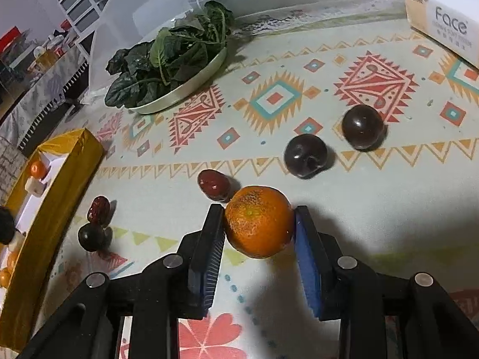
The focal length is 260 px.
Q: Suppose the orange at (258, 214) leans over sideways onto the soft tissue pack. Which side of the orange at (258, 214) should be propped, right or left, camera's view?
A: Right
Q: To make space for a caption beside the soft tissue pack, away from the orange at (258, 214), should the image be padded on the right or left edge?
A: Right
